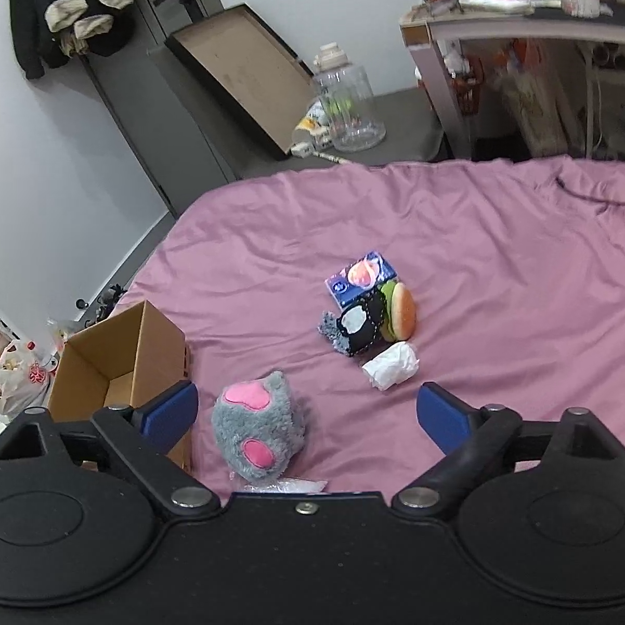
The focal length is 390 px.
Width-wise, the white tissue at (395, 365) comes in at three centimetres.
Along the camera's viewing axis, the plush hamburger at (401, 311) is thirty-six centimetres out.
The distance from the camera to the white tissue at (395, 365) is thirty-two centimetres.
